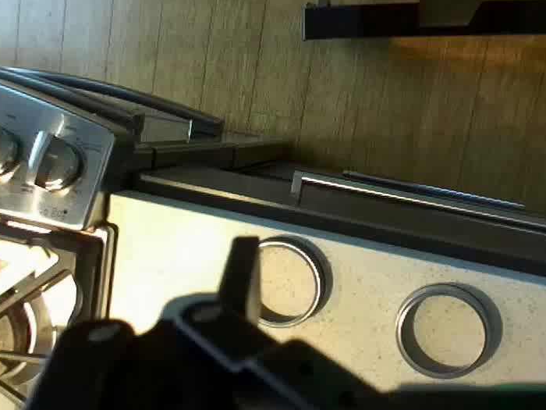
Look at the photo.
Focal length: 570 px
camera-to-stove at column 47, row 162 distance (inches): 22
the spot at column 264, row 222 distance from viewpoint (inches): 22
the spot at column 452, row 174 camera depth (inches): 54
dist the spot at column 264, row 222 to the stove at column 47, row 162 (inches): 9
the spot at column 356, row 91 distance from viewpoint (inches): 55
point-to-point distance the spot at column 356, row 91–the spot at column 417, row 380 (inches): 38
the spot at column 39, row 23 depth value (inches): 63
